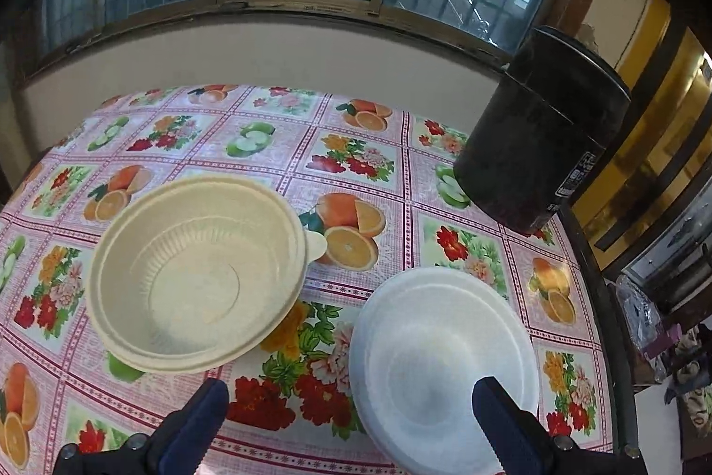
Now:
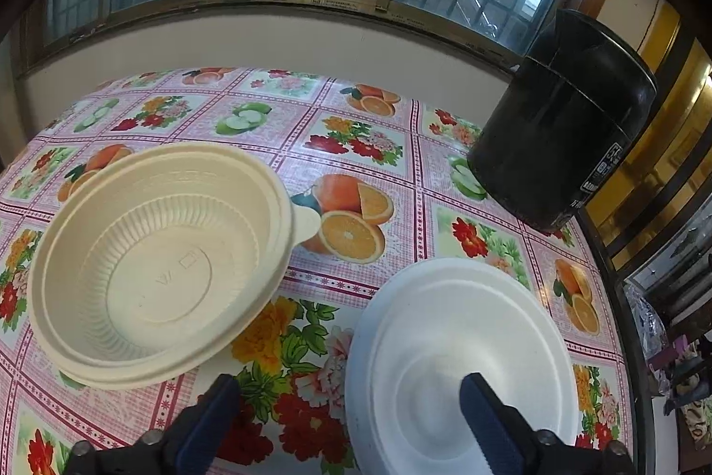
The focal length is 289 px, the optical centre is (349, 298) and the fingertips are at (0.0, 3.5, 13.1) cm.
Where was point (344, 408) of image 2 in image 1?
[348, 384]
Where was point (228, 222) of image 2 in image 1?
[250, 242]
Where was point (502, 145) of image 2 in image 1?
[483, 158]
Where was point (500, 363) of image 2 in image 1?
[474, 350]
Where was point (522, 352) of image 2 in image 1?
[490, 340]
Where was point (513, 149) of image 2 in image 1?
[492, 161]
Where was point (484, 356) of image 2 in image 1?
[461, 345]
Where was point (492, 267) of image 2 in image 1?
[469, 272]
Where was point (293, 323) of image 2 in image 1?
[307, 320]
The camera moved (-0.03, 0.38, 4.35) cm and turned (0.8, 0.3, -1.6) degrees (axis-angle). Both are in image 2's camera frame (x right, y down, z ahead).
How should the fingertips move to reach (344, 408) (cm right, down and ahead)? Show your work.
In image 1: (348, 384)
Lens distortion: small
Without the rotation = (348, 384) rotated by (-0.8, -0.3, 1.6) degrees = (344, 388)
Parallax in y = 388 − 408 = -20 px
Pixels from centre = 388 − 298 = 90 px
Depth = (focal length × move down − pixels from centre × move ahead) ÷ parallax = (289 × 0.38 − 90 × 4.35) ÷ (-20) = (109.82 − 391.5) ÷ (-20) = -281.68 ÷ (-20) = 14.1 cm
Right of the camera ≈ -0.3 cm
Down from the camera ≈ 5.6 cm
From the fingertips = (right, down, depth) − fingertips = (-0.3, 5.6, 14.1) − (0.0, 3.5, 13.1) = (-0.3, 2.1, 1.0) cm
If I closed now, would that point be between the fingertips? no
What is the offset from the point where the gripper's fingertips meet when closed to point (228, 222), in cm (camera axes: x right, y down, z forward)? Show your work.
In image 1: (250, 242)
Lens distortion: too large to triangulate
Estimated depth ≈ 16.1 cm
Right of the camera ≈ -7.4 cm
Down from the camera ≈ -4.7 cm
From the fingertips = (right, down, depth) − fingertips = (-7.4, -4.7, 16.1) − (0.0, 3.5, 13.1) = (-7.4, -8.2, 3.0) cm
If I closed now, would that point be between the fingertips? no
